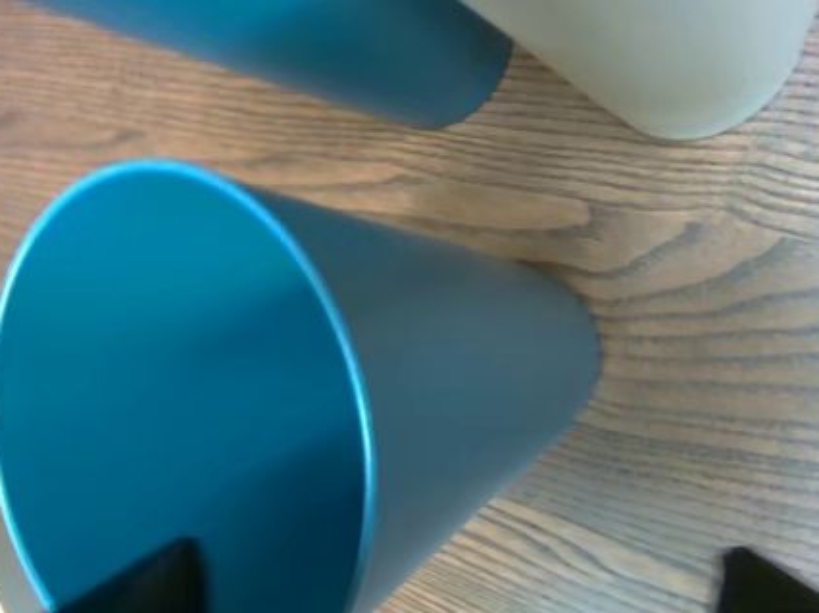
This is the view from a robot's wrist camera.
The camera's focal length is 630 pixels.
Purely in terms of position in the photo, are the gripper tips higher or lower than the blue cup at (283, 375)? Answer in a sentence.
In the photo, the gripper tips appear lower than the blue cup at (283, 375).

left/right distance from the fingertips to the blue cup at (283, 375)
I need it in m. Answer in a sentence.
Measured sideways from the fingers, the position of the blue cup at (283, 375) is 0.053 meters left.

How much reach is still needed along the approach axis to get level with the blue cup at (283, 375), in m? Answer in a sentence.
The blue cup at (283, 375) lies ahead of the gripper tips, along the gripper axis, by 0.089 meters.

